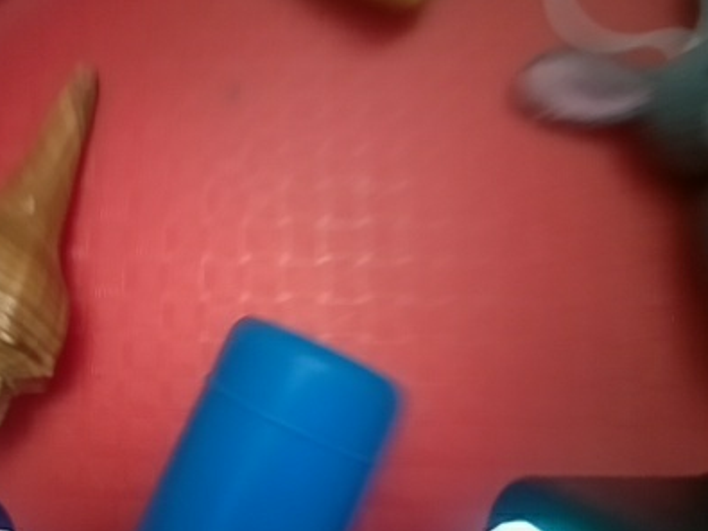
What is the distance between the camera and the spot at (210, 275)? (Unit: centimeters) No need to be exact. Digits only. 12
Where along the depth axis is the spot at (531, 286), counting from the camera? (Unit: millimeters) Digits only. 130
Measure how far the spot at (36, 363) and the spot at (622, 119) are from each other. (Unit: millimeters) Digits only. 129
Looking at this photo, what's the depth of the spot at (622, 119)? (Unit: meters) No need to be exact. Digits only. 0.13
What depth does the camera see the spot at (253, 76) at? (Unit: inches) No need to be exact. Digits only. 5
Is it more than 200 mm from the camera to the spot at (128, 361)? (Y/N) N
